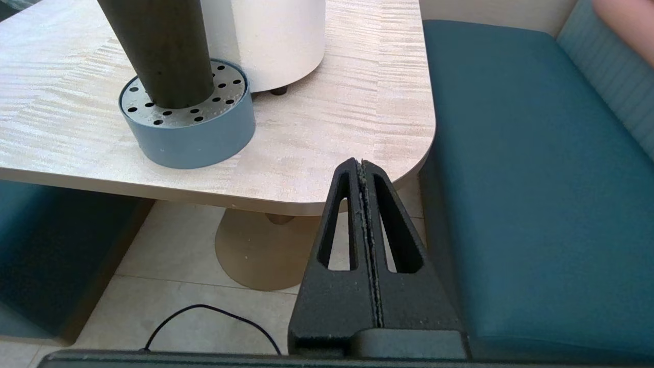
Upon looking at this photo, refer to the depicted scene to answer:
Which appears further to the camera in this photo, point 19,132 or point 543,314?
point 543,314

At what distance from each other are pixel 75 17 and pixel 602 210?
3.477ft

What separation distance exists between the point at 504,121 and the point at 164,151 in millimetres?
859

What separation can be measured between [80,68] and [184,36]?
0.894ft

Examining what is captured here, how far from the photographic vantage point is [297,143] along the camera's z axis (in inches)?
13.75

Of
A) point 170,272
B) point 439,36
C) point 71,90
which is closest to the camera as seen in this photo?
point 71,90

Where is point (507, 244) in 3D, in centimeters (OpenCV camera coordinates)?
(34.7, 11.6, 63.0)

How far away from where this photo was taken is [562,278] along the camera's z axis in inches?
23.13

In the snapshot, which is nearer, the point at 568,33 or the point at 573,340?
the point at 573,340

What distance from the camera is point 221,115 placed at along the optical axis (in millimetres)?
298

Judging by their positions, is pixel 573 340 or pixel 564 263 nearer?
pixel 573 340

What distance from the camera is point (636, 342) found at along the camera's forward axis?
53.1 cm

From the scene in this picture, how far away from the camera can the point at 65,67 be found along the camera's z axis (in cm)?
43.3

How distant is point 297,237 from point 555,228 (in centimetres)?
73.7

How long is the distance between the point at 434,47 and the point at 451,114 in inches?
14.65

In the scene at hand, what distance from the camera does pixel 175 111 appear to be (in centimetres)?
30.1

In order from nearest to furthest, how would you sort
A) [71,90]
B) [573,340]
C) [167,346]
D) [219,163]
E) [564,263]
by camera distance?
[219,163]
[71,90]
[573,340]
[564,263]
[167,346]

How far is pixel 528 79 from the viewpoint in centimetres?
101.9

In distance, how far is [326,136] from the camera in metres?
0.36

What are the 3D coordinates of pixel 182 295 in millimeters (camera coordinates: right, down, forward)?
(-440, 339, 1003)

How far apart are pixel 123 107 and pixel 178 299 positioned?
85.2cm

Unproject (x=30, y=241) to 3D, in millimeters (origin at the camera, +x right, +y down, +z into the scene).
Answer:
(-632, 124, 698)

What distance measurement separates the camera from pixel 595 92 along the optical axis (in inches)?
40.35
